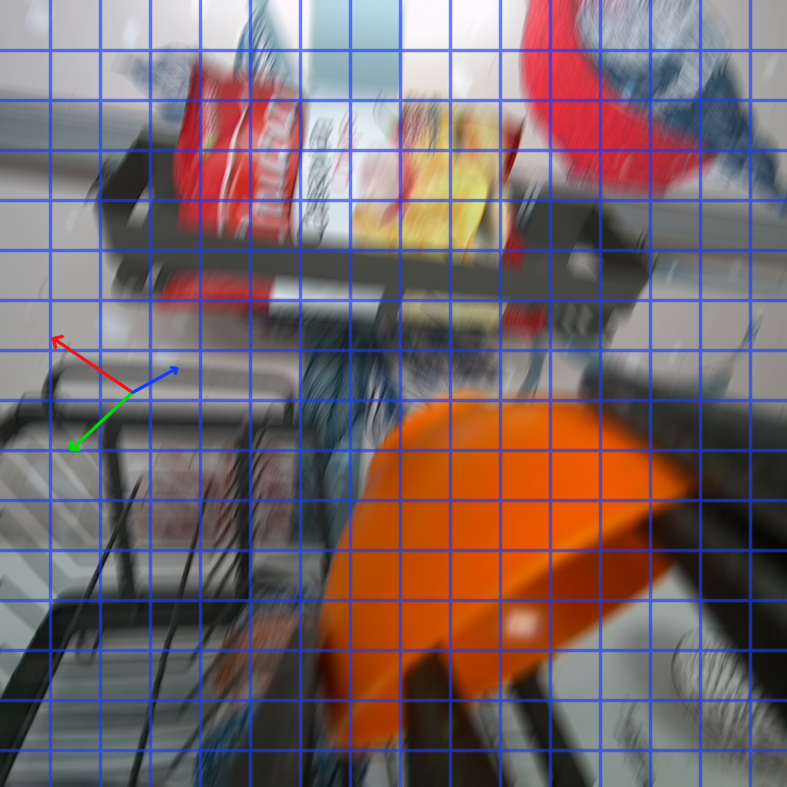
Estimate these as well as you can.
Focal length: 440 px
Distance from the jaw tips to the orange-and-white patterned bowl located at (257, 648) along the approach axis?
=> Still 152 millimetres.
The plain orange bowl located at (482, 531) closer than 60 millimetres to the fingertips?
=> Yes
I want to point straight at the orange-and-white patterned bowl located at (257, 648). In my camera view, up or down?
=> Down.
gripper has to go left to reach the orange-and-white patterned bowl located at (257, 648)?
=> Yes
